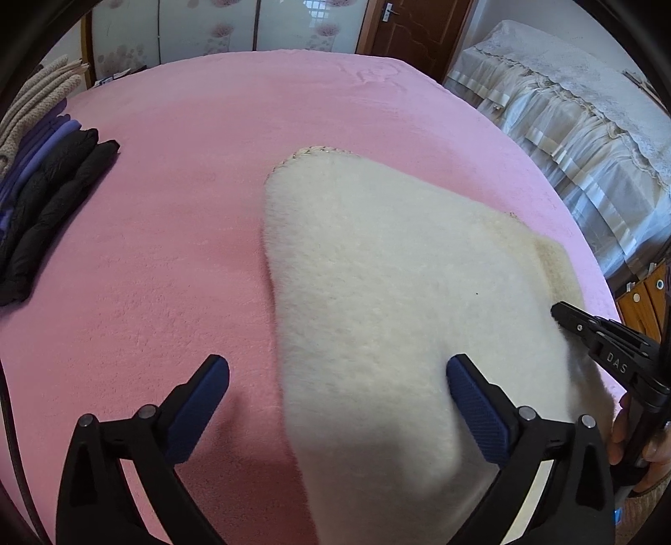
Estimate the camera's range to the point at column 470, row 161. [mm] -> 362 mm
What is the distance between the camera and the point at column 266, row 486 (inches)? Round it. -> 5 in
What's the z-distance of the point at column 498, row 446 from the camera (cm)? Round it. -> 6 cm
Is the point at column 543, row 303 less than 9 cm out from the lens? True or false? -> false
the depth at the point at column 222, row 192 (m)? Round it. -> 0.24 m
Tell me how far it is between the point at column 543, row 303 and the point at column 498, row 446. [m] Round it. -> 0.19 m
